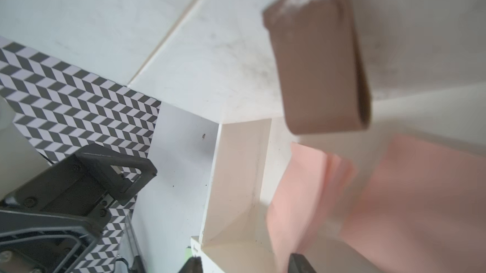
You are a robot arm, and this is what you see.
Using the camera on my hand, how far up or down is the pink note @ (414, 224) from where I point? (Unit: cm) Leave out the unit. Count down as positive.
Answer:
-0.7
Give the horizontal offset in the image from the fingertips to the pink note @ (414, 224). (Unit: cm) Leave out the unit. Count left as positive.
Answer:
-10.2
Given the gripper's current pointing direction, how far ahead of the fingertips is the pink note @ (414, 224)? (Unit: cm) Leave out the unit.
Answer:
1.8
